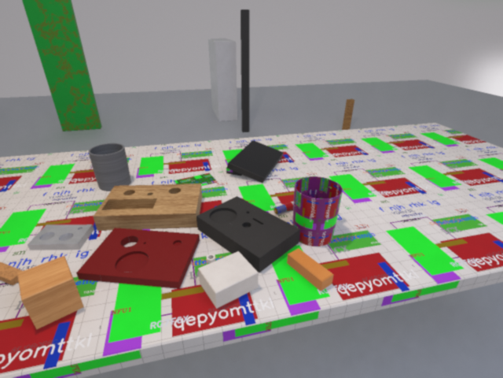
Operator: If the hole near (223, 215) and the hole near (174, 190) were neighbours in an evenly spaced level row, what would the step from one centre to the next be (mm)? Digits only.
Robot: 130
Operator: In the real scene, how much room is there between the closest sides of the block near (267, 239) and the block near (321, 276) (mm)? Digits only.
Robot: 17
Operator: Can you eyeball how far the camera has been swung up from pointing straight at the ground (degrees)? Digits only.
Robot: 61
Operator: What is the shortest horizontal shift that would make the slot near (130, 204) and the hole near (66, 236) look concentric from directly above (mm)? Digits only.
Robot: 109
